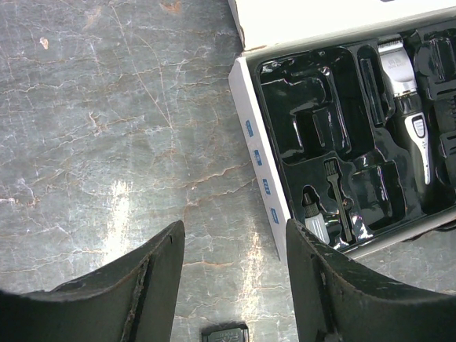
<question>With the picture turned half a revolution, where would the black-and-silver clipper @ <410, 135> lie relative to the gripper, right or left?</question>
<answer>left</answer>
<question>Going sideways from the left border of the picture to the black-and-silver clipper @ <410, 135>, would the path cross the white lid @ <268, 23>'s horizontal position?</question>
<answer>yes</answer>
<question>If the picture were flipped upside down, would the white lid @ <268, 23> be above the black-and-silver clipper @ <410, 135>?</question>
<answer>no</answer>
